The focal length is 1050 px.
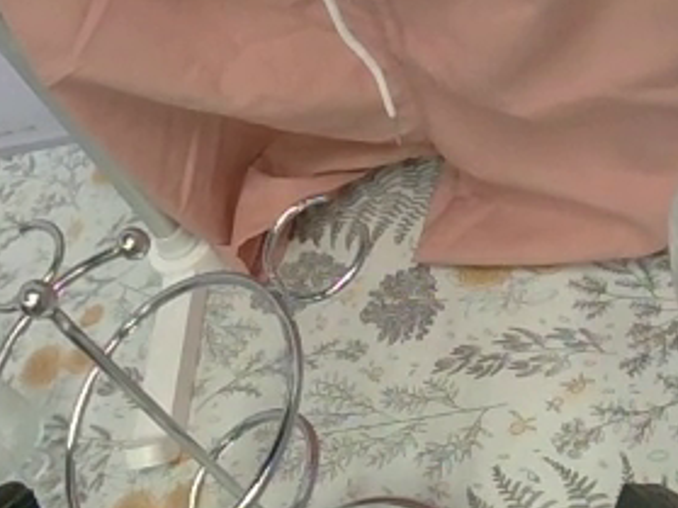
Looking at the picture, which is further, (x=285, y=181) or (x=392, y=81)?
(x=285, y=181)

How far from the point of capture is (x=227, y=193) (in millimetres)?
765

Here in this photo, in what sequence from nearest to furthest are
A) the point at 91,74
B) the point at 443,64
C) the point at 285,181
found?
the point at 443,64, the point at 91,74, the point at 285,181

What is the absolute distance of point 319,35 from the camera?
25.21 inches

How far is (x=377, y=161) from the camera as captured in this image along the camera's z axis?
0.75m

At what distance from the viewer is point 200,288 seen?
780 millimetres

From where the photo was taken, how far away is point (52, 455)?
2.469 ft

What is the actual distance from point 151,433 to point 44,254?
0.869 feet

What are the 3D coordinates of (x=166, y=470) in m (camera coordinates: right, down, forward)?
(-0.118, 0.147, 0.703)

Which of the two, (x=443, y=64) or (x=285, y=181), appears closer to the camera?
(x=443, y=64)

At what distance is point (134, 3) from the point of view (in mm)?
621

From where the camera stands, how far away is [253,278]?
757 mm

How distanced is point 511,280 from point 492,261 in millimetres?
18

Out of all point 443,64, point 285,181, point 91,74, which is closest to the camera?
point 443,64

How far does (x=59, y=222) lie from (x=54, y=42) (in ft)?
1.06

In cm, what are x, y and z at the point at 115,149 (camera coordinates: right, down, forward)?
(-14.5, -6.6, 69.3)

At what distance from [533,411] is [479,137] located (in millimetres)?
165

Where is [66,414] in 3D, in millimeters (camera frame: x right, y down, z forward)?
(-204, 120, 777)

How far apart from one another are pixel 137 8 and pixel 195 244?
0.680 feet

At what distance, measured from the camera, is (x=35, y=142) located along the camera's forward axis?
1032 millimetres

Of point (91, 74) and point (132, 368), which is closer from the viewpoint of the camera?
point (91, 74)

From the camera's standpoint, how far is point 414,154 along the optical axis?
2.448 feet

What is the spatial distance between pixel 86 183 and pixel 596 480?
55.0 centimetres
